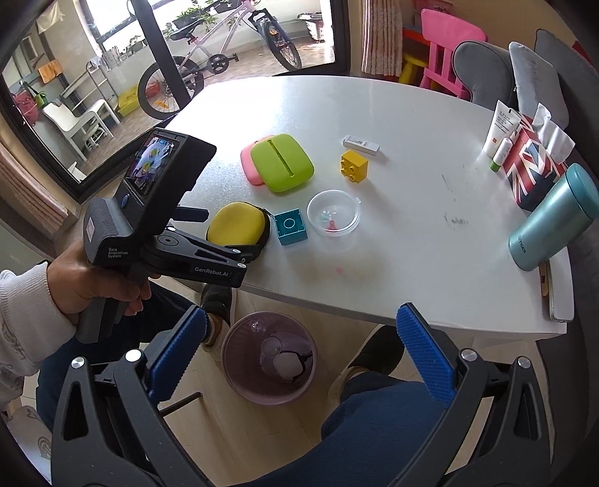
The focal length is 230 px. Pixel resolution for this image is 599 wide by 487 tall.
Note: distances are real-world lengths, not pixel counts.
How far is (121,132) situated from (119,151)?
0.884 m

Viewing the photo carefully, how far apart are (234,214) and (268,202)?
56 millimetres

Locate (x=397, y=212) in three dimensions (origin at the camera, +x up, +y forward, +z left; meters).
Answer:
(0.037, 0.270, -0.123)

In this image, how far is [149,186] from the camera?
13.0 cm

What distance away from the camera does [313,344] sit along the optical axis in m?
0.436

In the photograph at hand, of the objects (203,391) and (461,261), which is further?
(203,391)

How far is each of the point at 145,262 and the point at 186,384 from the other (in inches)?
28.01

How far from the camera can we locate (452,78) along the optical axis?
716mm

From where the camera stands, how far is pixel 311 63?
1.506m

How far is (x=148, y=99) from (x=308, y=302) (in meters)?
1.773

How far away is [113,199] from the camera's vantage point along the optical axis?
149 mm

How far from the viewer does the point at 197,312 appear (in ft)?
0.328

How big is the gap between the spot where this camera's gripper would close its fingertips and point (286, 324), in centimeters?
48.2

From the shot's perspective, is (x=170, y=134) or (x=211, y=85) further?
(x=211, y=85)

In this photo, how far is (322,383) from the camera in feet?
1.869

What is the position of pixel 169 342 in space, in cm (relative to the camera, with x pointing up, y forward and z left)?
(-4.1, 7.6, 5.3)

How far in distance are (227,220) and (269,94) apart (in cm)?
37.4

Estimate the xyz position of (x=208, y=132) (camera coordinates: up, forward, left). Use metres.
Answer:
(0.231, 0.417, 0.191)

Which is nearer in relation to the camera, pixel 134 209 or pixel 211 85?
pixel 134 209

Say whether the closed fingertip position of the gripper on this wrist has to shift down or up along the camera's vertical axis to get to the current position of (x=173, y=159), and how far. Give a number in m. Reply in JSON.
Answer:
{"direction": "up", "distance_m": 0.092}

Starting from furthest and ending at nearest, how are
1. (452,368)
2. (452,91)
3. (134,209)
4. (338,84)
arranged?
(452,91) → (338,84) → (134,209) → (452,368)

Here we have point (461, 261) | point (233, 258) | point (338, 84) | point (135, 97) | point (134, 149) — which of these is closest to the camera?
point (233, 258)

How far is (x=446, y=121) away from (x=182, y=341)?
1.711ft

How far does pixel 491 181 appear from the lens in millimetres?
272

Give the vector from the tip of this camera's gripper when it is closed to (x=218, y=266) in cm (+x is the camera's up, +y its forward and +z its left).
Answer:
(1.8, 4.2, 6.4)

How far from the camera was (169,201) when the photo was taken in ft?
0.453

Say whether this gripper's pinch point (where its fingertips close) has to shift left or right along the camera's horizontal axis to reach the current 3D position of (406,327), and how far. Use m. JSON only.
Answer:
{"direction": "right", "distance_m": 0.051}
